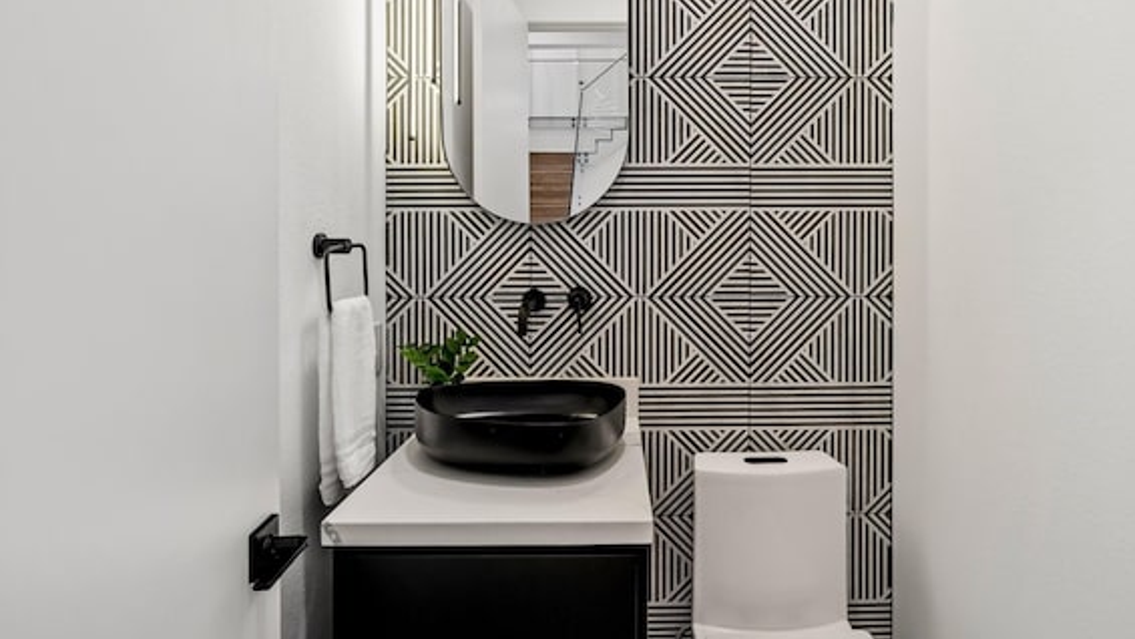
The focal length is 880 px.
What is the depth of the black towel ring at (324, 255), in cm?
166.8
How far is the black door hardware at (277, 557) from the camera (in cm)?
102.0
